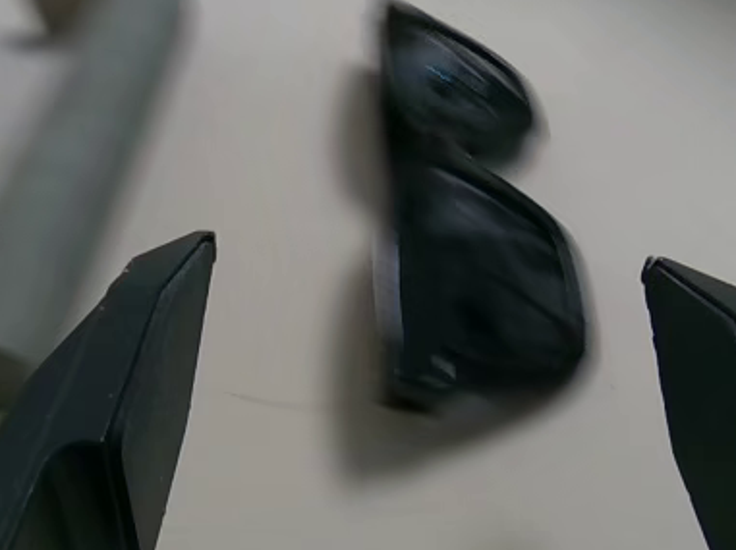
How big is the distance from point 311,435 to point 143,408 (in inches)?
3.21

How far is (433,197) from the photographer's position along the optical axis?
18.6 centimetres

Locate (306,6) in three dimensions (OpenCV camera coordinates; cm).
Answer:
(-2.4, -10.3, 28.7)

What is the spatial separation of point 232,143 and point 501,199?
86 millimetres

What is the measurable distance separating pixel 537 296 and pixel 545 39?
0.435 feet

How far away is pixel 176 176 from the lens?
222 millimetres

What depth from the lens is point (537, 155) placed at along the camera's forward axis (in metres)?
0.23

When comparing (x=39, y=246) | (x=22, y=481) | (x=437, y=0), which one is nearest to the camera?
(x=22, y=481)

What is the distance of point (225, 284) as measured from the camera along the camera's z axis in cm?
19.4

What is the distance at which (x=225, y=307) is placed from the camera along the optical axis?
0.621 feet

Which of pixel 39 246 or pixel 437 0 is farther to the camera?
pixel 437 0

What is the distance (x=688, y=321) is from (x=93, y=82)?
0.17 metres

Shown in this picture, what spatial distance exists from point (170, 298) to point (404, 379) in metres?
0.07

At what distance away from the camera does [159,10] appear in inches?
9.48

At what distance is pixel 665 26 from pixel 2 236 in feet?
0.78

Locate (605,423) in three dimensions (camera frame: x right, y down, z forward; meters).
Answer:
(0.052, 0.032, 0.169)

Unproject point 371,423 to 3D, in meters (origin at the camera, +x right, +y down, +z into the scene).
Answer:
(0.001, 0.032, 0.168)

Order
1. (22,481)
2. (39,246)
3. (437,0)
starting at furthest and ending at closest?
(437,0), (39,246), (22,481)

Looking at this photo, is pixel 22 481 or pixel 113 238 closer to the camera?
pixel 22 481

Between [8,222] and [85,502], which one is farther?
[8,222]

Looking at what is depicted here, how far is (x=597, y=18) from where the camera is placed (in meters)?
0.28

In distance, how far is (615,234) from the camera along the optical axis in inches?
8.17

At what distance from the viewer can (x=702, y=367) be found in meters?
0.11
